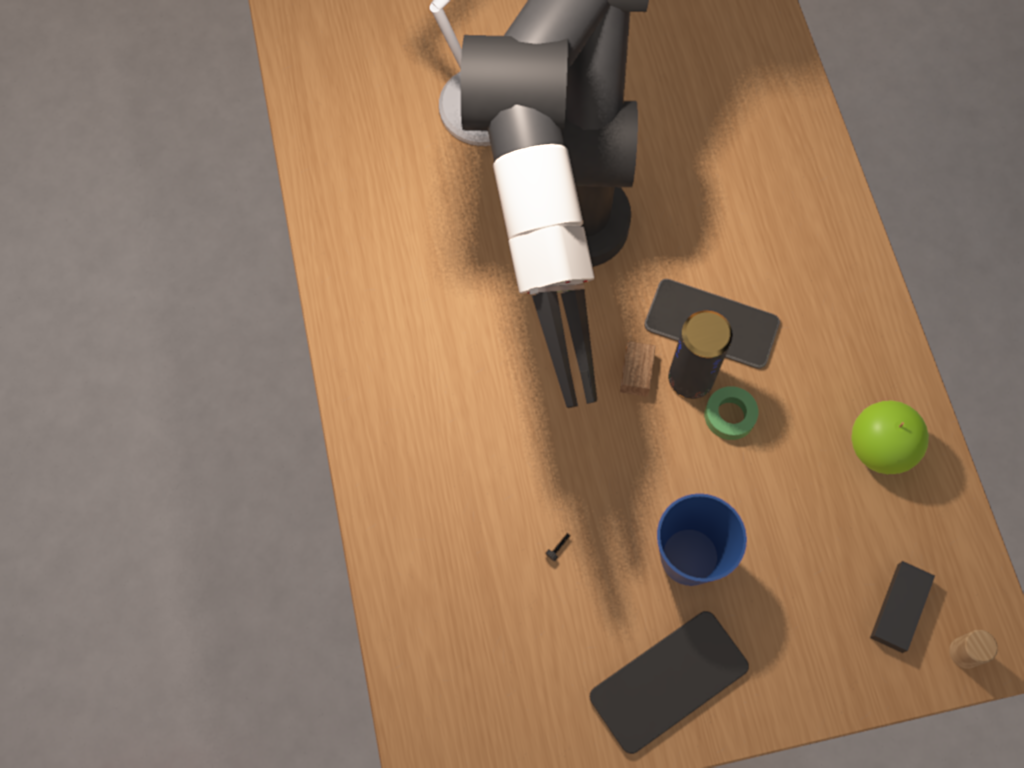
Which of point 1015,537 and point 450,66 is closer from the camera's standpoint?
point 450,66

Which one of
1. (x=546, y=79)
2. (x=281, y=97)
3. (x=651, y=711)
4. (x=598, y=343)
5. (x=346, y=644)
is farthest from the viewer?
(x=346, y=644)

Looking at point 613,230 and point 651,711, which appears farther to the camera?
point 613,230

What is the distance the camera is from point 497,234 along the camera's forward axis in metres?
1.411

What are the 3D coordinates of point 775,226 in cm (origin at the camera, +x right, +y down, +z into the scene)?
(31.8, -19.0, 141.2)

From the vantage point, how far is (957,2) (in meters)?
2.681

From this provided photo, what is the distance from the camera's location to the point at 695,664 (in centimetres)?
121.9

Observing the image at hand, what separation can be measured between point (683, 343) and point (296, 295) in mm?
1369

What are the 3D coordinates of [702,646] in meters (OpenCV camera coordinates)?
(0.200, 0.275, 1.226)

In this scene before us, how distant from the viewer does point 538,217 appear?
109.1 cm

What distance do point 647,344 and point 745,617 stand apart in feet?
1.048

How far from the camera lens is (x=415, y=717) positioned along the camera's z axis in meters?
1.211

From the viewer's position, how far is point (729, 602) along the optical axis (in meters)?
1.250

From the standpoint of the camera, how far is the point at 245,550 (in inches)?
88.16

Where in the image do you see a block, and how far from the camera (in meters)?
(902,607), 1.228 meters

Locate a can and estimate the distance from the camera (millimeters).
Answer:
(699,354), 1212 millimeters

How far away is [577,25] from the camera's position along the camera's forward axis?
1106 mm

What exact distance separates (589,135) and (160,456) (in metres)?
1.409

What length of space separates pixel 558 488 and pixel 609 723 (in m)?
0.257
